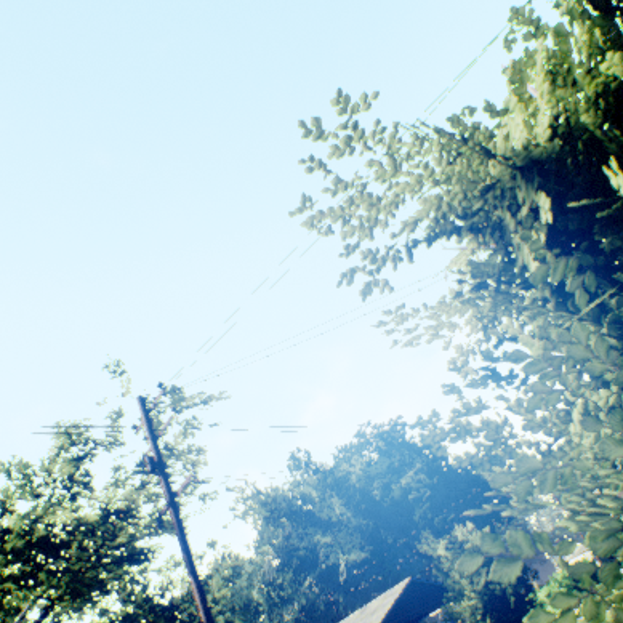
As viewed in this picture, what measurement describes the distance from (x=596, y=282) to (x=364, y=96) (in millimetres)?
1331

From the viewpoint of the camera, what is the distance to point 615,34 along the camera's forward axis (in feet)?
8.30

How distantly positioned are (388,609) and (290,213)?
31.4 m

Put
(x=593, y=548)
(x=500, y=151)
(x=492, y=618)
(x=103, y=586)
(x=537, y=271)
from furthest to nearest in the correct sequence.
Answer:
(x=103, y=586)
(x=492, y=618)
(x=500, y=151)
(x=537, y=271)
(x=593, y=548)

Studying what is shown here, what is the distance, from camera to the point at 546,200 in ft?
7.13

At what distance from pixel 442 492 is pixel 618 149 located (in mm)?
77825

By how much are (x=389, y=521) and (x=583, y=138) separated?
79.3 meters

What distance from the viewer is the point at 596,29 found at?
2886 millimetres

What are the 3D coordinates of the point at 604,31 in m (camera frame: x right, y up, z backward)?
(1.40, 1.30, -2.58)

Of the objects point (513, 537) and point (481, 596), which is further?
point (481, 596)

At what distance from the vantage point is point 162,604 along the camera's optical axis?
56.3m

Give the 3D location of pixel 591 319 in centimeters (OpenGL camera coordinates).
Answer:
(133, -5, -238)

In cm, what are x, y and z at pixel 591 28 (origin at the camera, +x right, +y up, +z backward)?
(135, 133, -261)

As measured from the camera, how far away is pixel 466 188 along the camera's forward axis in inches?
109

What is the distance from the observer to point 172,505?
12041 millimetres

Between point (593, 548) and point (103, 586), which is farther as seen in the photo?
point (103, 586)

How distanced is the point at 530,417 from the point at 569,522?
1.55 m

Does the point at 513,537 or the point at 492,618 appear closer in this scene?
the point at 513,537

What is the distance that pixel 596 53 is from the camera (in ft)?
8.75

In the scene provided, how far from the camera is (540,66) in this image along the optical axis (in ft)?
7.95

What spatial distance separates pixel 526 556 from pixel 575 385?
105 centimetres

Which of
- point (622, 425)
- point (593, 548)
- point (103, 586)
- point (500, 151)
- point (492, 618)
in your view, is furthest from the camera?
point (103, 586)

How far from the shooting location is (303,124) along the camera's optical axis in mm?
2430
